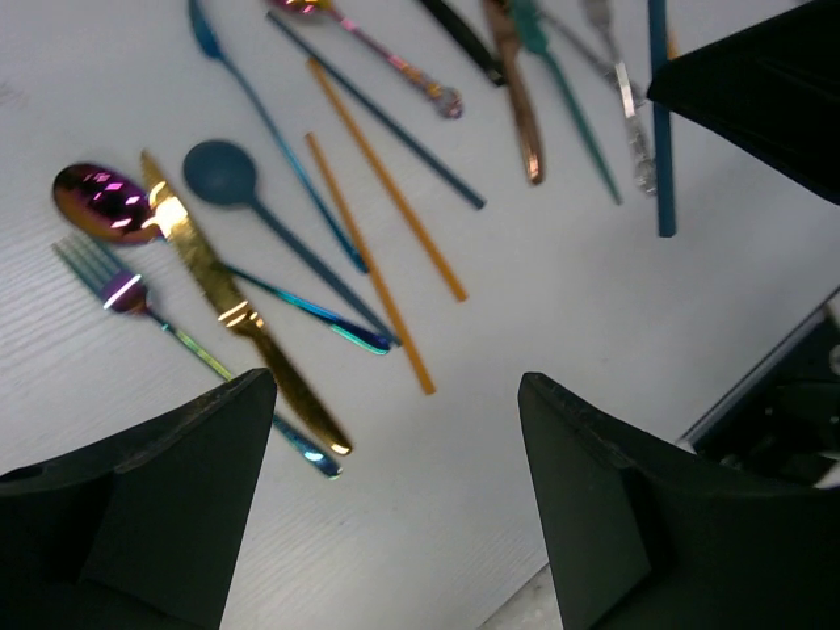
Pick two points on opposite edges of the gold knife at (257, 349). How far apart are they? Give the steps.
True size ≈ 17.5 cm
Edges: (150, 195), (320, 439)
Apparent size = √((320 - 150)² + (439 - 195)²) = 297 px
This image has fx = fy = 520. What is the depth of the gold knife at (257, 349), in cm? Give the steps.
Distance from the camera = focal length · true size / apparent size = 520 · 17.5 / 297 = 30.6 cm
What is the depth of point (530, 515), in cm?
36.4
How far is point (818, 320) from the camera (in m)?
0.46
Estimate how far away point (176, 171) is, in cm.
30.2
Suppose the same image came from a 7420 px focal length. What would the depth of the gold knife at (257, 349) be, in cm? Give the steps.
Distance from the camera = focal length · true size / apparent size = 7420 · 17.5 / 297 = 437.2 cm
